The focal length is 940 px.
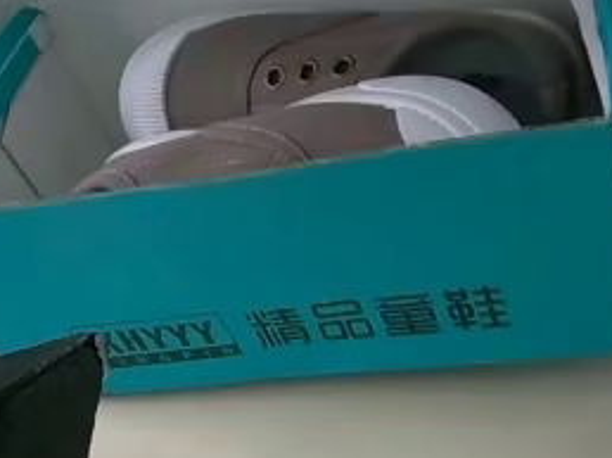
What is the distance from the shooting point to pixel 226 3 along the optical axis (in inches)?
13.96

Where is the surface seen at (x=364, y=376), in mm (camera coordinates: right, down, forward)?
(19, 49, 308)

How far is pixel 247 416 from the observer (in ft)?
1.011

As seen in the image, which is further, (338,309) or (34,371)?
(338,309)

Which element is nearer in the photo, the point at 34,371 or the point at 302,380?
the point at 34,371

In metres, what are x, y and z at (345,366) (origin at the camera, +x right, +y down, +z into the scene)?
(0.012, 0.043, 0.290)

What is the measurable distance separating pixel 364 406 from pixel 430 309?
5.1 centimetres

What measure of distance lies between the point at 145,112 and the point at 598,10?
0.164 m

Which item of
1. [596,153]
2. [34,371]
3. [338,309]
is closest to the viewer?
[34,371]

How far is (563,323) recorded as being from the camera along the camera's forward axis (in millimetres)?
260

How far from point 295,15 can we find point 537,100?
0.094 m

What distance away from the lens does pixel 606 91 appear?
0.741 feet

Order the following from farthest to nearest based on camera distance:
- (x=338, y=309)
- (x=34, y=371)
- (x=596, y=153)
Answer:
(x=338, y=309), (x=596, y=153), (x=34, y=371)

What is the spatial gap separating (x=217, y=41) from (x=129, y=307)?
0.345 feet

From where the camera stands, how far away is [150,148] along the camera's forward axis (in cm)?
30.4

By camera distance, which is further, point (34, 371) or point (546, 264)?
point (546, 264)

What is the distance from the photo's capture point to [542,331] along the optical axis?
26.4cm

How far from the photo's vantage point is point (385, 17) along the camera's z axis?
0.322 meters

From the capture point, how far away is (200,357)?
0.297 metres

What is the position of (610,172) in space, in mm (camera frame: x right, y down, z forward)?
(72, -13, 222)

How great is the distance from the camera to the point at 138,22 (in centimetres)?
36.5

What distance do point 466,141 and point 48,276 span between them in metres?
0.132

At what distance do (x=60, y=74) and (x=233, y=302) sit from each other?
0.147m
